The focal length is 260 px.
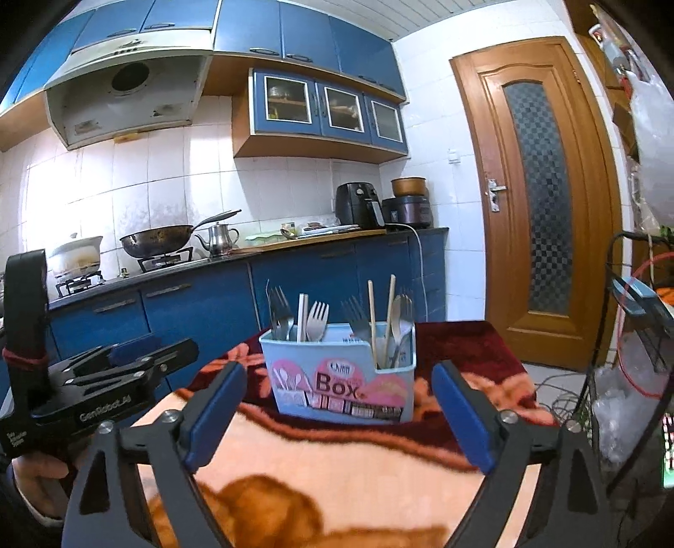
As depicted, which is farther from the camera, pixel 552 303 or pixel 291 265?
pixel 552 303

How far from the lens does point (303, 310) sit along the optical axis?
1.139 feet

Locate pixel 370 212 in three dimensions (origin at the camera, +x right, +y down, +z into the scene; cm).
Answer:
(17.3, -43.2, 134.1)

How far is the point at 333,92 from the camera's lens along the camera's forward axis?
3.718 feet

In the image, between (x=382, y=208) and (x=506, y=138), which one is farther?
(x=382, y=208)

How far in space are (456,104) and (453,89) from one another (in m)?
0.12

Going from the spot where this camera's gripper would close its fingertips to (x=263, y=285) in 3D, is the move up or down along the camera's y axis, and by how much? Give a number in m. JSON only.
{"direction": "up", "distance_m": 0.062}

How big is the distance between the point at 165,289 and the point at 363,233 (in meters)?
0.78

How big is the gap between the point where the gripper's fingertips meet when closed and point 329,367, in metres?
0.16

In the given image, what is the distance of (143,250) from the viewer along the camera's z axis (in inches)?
28.60

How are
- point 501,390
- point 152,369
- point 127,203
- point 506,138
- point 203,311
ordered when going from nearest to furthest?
point 152,369, point 501,390, point 203,311, point 127,203, point 506,138

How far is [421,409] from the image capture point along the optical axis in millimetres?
315

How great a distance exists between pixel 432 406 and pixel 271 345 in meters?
0.23

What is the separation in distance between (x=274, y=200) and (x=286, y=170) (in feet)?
0.67

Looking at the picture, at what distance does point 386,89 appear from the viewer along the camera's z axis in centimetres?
127.2

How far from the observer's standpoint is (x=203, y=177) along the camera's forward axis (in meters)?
1.10

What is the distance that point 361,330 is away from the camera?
0.33 meters

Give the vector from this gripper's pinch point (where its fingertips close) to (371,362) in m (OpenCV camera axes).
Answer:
(0.036, 0.040, 0.143)

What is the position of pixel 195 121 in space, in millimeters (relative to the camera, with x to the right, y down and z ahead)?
(-759, -912, 1000)

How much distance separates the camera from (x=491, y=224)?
3.907ft

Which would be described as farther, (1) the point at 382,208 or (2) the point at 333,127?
(1) the point at 382,208

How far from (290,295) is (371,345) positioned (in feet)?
2.13

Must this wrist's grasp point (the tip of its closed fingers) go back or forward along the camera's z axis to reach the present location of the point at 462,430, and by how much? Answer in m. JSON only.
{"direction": "back", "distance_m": 0.053}

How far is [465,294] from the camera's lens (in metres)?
1.53

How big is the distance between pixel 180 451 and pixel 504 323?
5.190 feet

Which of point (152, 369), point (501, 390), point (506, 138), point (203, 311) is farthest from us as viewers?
point (506, 138)

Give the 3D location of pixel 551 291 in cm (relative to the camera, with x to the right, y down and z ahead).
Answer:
(113.6, -0.8, 102.7)
